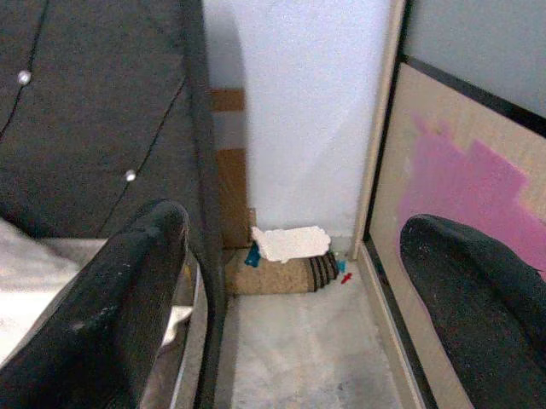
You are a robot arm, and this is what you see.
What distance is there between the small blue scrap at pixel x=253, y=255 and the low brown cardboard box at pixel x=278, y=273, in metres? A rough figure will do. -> 0.11
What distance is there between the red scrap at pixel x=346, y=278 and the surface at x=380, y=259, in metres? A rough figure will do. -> 0.17
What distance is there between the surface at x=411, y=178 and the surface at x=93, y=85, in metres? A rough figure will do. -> 0.71
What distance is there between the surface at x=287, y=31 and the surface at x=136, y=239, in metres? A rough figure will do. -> 0.97
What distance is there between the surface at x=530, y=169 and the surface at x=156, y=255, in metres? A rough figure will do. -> 0.54
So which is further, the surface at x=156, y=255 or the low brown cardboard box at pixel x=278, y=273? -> low brown cardboard box at pixel x=278, y=273
